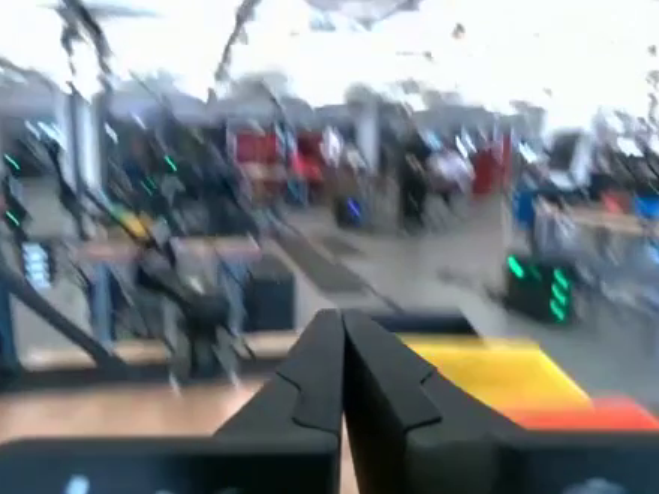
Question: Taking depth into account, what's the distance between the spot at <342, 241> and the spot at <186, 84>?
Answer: Approx. 2.13 m

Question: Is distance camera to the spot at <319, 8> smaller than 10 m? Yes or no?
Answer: Yes

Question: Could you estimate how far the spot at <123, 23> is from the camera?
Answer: Approx. 3.99 m

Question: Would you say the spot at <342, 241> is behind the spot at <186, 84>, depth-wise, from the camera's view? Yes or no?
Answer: Yes

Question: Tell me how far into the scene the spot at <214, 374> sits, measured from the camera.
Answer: Approx. 0.87 m

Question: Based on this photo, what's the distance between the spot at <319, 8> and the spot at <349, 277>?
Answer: Approx. 2.59 m

